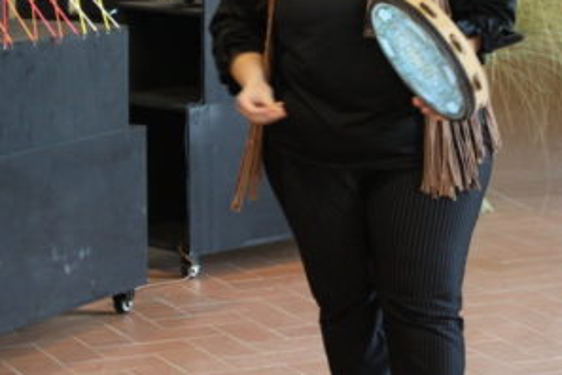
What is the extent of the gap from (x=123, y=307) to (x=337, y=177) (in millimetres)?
2315

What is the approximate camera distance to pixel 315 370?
17.9ft

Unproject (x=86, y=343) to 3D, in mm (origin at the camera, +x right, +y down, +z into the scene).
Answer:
(-614, 491, 5804)

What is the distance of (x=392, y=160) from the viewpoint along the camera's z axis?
3.91 metres

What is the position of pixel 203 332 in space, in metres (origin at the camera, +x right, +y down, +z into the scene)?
(-0.25, 0.47, 5.93)

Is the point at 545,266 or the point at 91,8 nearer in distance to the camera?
the point at 545,266

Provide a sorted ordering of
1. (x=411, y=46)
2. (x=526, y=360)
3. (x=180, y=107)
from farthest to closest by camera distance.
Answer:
(x=180, y=107) → (x=526, y=360) → (x=411, y=46)

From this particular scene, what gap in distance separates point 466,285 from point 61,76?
1.77m

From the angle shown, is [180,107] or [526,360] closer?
[526,360]

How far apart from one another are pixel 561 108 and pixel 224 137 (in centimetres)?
432

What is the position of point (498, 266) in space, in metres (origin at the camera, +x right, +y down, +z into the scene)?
(0.81, 0.29, 6.83)

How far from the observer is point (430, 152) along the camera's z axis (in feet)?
12.6

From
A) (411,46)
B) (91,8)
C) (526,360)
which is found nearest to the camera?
(411,46)

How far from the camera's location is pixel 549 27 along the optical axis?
25.8ft

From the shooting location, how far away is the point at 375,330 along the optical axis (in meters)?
4.23

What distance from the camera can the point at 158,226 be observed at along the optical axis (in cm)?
709

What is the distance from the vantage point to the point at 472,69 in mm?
3659

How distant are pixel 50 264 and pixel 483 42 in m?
2.19

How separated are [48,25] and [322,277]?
2014 mm

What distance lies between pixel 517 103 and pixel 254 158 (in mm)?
7420

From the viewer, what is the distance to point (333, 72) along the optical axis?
391 cm

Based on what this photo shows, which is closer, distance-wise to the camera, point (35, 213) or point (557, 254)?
point (35, 213)

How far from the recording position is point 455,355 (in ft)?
13.1
